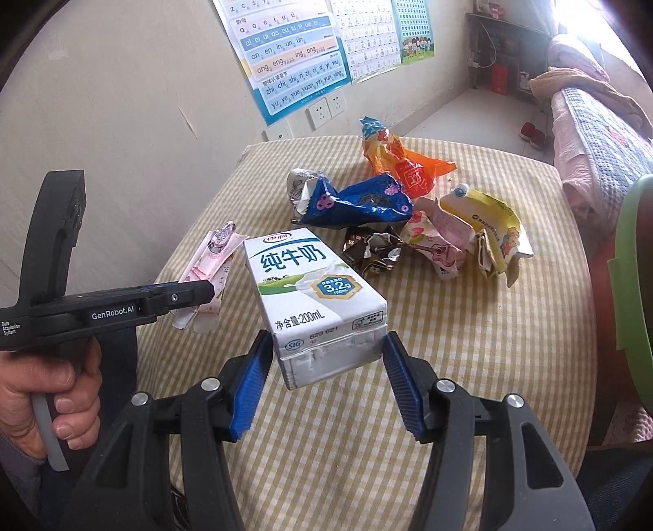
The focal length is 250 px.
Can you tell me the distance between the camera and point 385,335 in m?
0.113

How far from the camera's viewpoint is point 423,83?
1.008 m

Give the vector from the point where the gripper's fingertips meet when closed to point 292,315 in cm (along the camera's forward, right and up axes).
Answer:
(-2.7, -1.5, 2.0)

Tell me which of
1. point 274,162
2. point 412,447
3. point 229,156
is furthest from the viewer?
point 229,156

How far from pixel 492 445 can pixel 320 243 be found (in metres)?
0.141

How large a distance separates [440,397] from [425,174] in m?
0.255

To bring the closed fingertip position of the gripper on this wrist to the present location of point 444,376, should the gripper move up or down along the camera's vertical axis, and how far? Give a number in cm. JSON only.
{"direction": "down", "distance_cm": 4.2}

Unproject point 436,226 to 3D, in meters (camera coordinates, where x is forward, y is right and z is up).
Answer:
(0.203, 0.096, 0.043)

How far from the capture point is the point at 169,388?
21.4 cm

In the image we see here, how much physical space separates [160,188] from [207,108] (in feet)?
0.763

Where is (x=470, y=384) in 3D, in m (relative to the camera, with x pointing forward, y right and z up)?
(0.160, 0.112, -0.085)

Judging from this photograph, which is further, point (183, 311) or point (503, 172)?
point (503, 172)

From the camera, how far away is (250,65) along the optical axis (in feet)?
1.542

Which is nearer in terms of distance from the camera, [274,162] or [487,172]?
[487,172]

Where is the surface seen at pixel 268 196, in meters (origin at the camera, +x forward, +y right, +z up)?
(0.336, -0.082, 0.112)

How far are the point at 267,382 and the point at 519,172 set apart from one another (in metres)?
0.407

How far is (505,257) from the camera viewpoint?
0.556 feet

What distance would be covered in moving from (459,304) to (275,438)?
0.639ft

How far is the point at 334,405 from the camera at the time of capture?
0.180 meters

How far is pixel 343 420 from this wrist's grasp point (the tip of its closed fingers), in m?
0.088

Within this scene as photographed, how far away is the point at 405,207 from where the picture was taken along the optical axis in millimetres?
246

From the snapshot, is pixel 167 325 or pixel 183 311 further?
pixel 167 325

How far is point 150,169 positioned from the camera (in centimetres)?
45.4

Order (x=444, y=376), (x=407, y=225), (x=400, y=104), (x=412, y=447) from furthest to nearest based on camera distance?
1. (x=400, y=104)
2. (x=407, y=225)
3. (x=444, y=376)
4. (x=412, y=447)

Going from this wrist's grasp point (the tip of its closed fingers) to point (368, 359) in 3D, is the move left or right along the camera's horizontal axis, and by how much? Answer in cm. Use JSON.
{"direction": "right", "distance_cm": 1.9}

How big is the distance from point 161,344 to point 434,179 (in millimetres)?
375

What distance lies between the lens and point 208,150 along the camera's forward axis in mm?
544
